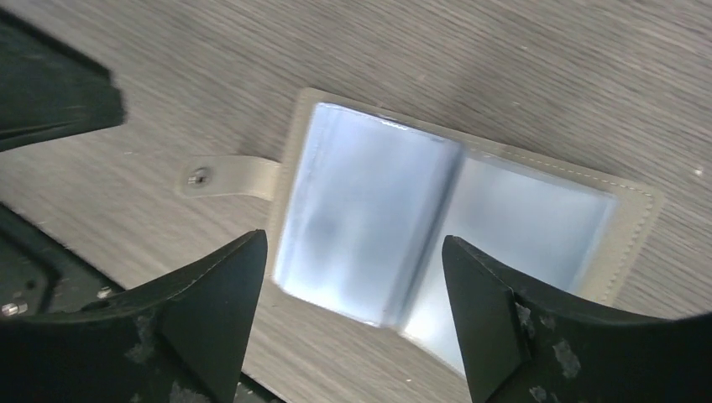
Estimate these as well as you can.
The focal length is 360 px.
From the camera, the spot at pixel (661,147) is more distant than the spot at pixel (34,31) by 0.032 m.
A string stretched from the card holder at (470,218) to the spot at pixel (408,200) would measure 0.029 m.
Seen from the camera, the card holder at (470,218) lies at a depth of 0.162 m.
Straight-line distance, the spot at pixel (180,115) to the spot at pixel (34,31): 0.083 m.
The vector from the spot at pixel (661,147) to the spot at pixel (224,60) has a length of 0.206 m.
The picture puts the spot at pixel (408,200) at a depth of 0.166 m.
The depth of the spot at pixel (224,60) is 0.189 m.
